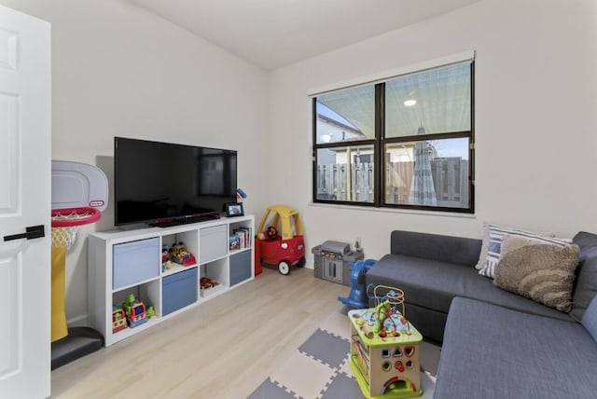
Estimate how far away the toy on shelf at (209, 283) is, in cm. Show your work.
Opposite edges: (199, 283), (219, 283)
Physical span ~ 21.3 cm
Span in the image = 219 - 199 = 20 px
Focal length ~ 270 px
Depth = focal length * physical span / span in the image = 270 * 21.3 / 20 = 287.6 cm
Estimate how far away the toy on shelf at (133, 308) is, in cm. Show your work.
Opposite edges: (130, 294), (140, 325)
Physical span ~ 25.4 cm
Span in the image = sqrt((140 - 130)**2 + (325 - 294)**2) = 33 px
Depth = focal length * physical span / span in the image = 270 * 25.4 / 33 = 207.8 cm
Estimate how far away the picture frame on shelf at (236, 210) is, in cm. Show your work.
Opposite edges: (225, 209), (243, 209)
Physical span ~ 20.5 cm
Span in the image = 243 - 225 = 18 px
Depth = focal length * physical span / span in the image = 270 * 20.5 / 18 = 307.5 cm
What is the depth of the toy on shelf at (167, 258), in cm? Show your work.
Opposite edges: (165, 245), (164, 271)
Physical span ~ 23.8 cm
Span in the image = sqrt((165 - 164)**2 + (271 - 245)**2) = 26 px
Depth = focal length * physical span / span in the image = 270 * 23.8 / 26 = 247.2 cm
